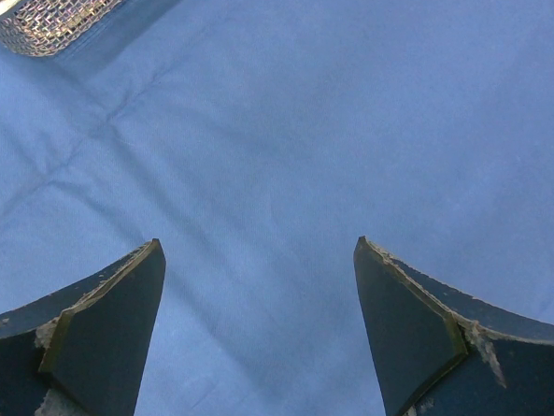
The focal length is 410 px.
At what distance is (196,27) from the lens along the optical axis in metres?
0.280

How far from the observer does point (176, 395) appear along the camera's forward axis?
0.816 ft

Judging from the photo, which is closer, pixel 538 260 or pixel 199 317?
pixel 199 317

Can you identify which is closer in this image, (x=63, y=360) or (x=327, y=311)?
(x=63, y=360)

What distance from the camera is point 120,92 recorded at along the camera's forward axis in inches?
10.58

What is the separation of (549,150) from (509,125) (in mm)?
34

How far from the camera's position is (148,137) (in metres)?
0.267

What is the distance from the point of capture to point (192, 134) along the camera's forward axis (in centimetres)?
27.0

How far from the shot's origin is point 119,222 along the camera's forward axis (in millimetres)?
258

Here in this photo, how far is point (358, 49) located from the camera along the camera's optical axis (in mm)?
290

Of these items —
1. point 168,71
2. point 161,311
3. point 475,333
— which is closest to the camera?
point 475,333

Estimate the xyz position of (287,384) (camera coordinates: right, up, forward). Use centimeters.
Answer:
(0.6, -11.1, 25.6)

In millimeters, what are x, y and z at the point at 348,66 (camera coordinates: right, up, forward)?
(51, 100, 287)

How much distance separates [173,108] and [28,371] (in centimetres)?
23.1

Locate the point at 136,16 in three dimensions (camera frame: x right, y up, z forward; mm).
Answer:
(-98, 134, 277)

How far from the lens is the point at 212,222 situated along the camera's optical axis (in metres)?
0.264

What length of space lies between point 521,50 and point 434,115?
8.7cm

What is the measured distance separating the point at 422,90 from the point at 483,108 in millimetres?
46

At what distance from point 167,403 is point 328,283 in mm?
125

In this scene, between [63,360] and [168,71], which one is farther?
[168,71]

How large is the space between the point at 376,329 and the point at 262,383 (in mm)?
157

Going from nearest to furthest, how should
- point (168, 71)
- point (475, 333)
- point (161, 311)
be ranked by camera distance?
1. point (475, 333)
2. point (161, 311)
3. point (168, 71)

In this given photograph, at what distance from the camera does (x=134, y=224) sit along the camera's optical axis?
0.850 ft
